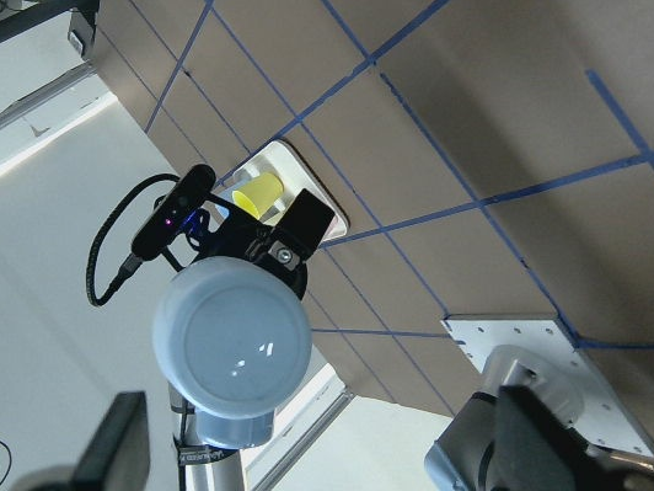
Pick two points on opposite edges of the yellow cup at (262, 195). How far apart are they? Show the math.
Physical size ~ 6.7 cm
Edge pixels: (247, 182), (272, 205)
Apparent size = sqrt((272 - 247)**2 + (205 - 182)**2) = 34 px
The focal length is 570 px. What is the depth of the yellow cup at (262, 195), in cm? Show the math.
Distance = focal length * physical size / apparent size = 570 * 6.7 / 34 = 112.3 cm
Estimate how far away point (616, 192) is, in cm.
59.3
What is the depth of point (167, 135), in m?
1.479
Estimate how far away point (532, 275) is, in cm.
76.7
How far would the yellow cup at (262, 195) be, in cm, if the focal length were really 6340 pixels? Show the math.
Distance = focal length * physical size / apparent size = 6340 * 6.7 / 34 = 1249.4 cm
